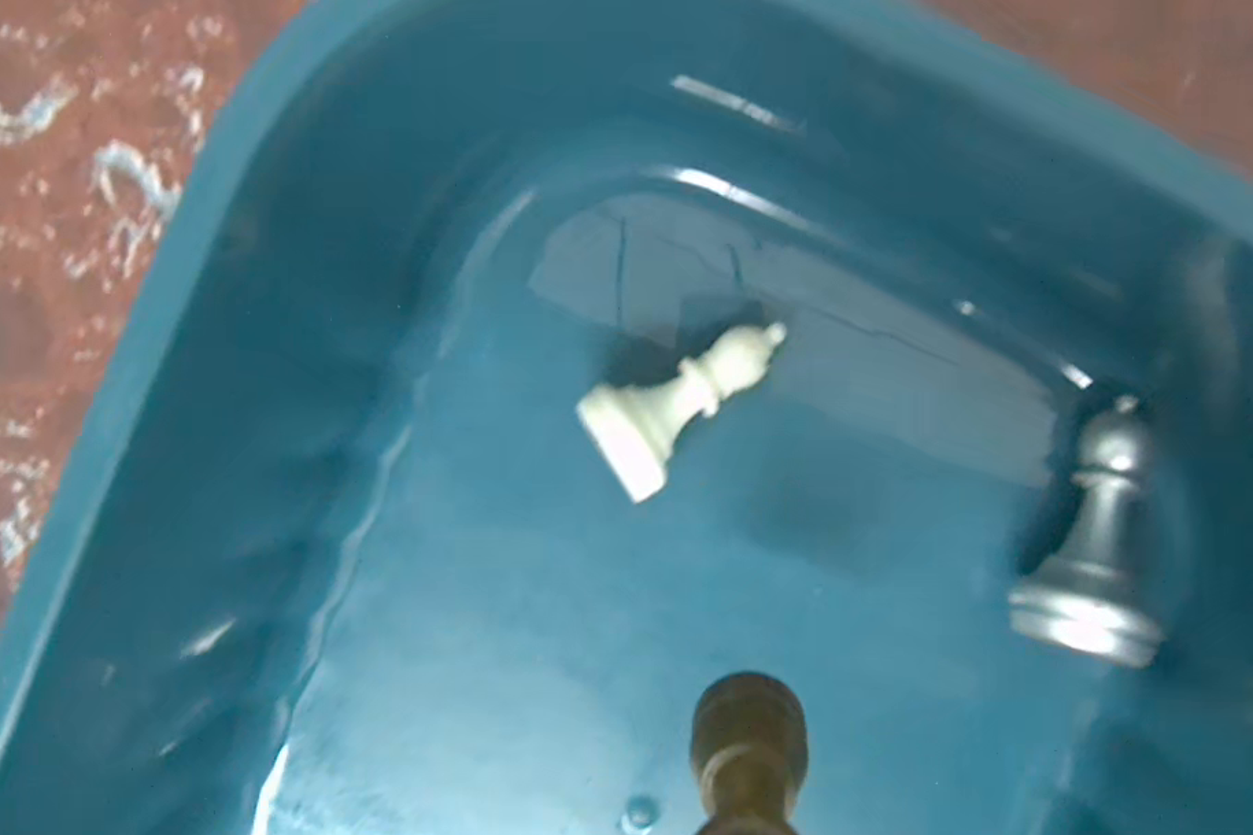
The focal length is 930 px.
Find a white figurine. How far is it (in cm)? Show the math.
Pixel: (629, 416)
Endpoints: (604, 454), (786, 335)
Apparent size = sqrt((786 - 604)**2 + (454 - 335)**2) = 217 px
Physical size ~ 3.7 cm
Depth = focal length * physical size / apparent size = 930 * 3.7 / 217 = 15.9 cm
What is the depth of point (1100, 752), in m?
0.163
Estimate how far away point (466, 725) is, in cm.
17.1
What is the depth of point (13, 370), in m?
0.169
